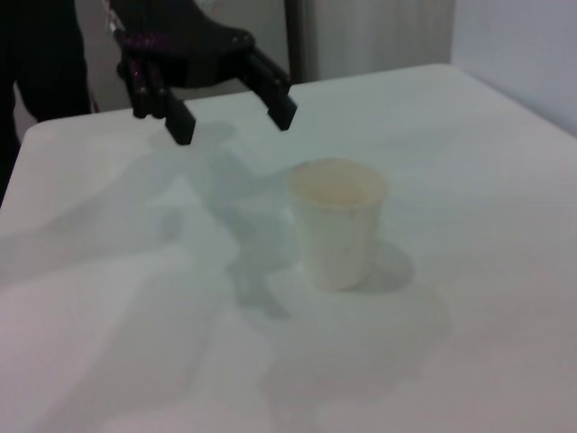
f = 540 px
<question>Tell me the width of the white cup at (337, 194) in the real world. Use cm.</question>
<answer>5.9 cm</answer>
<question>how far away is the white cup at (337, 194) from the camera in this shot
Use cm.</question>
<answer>41.8 cm</answer>
